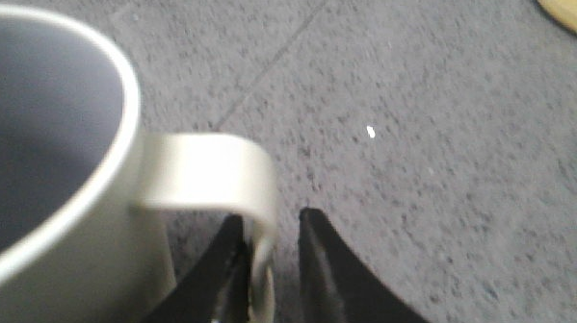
- shift to point the gripper at the cup: Left: 0.058 m; up: 0.007 m.
- approach-axis distance from fingertips to the cup: 0.017 m.
